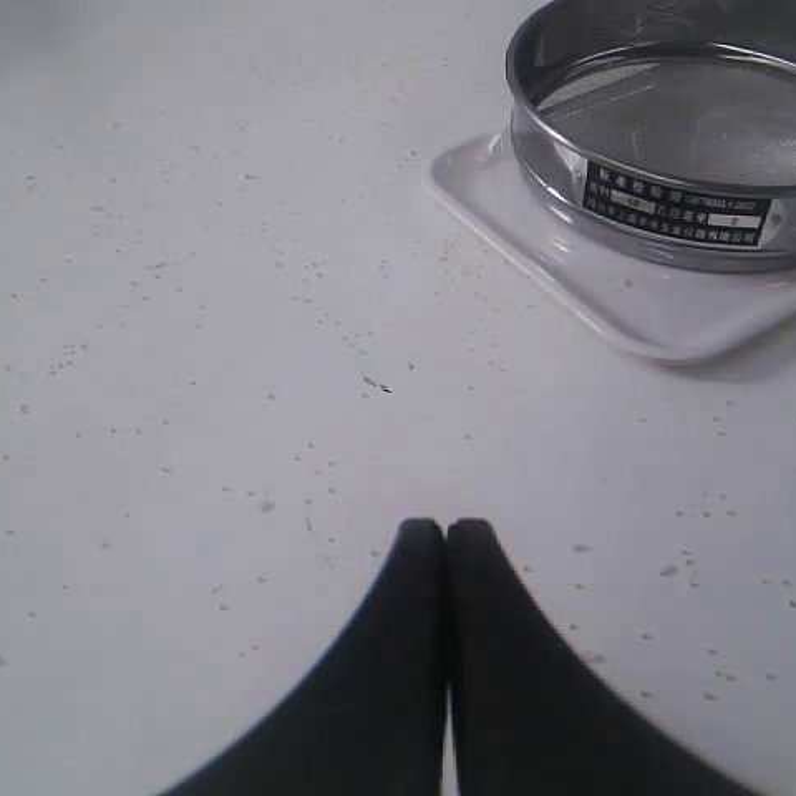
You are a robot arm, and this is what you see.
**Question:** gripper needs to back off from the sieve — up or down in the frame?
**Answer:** down

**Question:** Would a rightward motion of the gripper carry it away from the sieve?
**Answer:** no

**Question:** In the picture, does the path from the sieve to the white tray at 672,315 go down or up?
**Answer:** down

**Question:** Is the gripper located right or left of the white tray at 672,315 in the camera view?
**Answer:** left

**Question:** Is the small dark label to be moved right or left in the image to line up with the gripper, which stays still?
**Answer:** left

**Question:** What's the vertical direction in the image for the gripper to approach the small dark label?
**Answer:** up

